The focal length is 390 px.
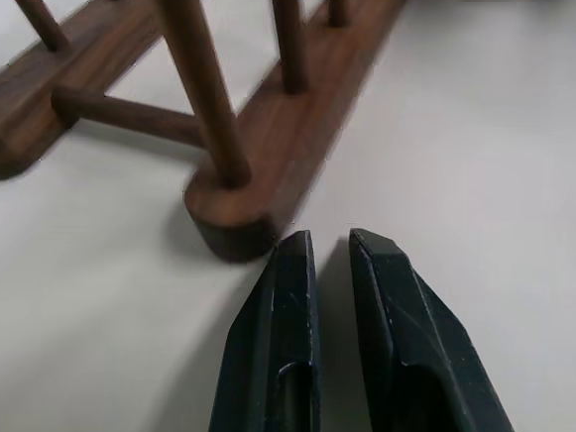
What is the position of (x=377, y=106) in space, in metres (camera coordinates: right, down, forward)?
(0.031, -0.038, 0.136)

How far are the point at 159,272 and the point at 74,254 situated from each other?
0.089ft

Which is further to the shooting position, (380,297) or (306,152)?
(306,152)

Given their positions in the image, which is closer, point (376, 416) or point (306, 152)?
point (376, 416)

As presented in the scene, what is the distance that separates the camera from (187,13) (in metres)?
0.063

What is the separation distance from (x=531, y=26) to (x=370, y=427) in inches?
6.38

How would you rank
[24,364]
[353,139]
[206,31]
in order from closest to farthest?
1. [206,31]
2. [24,364]
3. [353,139]

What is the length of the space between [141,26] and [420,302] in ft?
0.528

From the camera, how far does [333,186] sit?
0.384 ft

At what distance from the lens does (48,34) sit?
143mm

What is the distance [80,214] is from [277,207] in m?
0.065

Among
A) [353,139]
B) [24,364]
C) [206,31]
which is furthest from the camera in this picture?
[353,139]

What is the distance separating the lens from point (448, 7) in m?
0.166

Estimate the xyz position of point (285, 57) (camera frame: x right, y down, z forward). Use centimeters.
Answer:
(-0.1, -4.3, 10.6)

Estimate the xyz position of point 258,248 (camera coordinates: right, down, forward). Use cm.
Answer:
(-0.8, 0.8, 10.2)

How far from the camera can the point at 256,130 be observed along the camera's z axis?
0.351 feet

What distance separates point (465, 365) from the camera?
6.0 cm

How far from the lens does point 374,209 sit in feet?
0.363

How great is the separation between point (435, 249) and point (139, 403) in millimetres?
79

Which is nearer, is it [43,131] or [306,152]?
[306,152]

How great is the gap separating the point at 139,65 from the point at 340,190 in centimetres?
10.8

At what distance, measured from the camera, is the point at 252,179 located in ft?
0.320

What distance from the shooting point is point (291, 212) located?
0.108 meters
